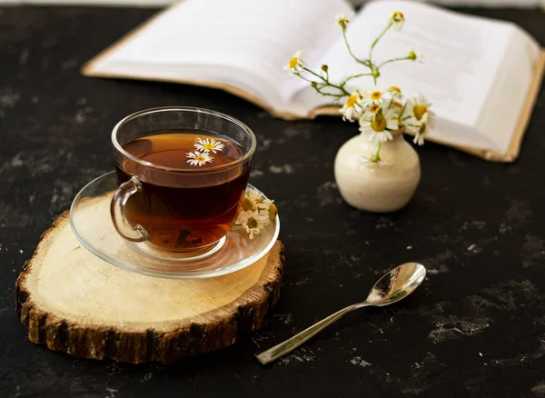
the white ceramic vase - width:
60 mm
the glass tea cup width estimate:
93 mm
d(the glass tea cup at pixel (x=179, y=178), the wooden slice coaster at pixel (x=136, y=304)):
78 mm
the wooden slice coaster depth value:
631 mm
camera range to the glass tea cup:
630 mm
